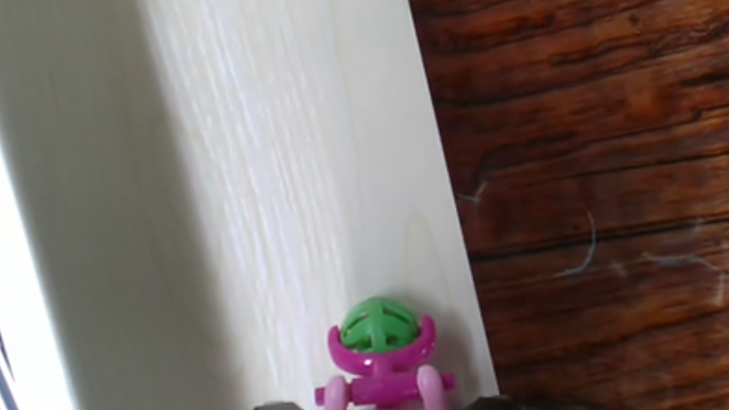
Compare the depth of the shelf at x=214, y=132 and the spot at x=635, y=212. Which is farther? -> the spot at x=635, y=212
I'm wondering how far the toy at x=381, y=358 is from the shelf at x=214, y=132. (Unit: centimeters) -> about 9.8 centimeters
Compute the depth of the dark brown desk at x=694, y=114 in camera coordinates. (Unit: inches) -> about 21.3 inches
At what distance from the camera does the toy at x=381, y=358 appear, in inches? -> about 10.6 inches
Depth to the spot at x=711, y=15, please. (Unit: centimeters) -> about 53.2 centimeters
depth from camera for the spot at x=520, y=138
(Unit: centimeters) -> about 55.1 centimeters
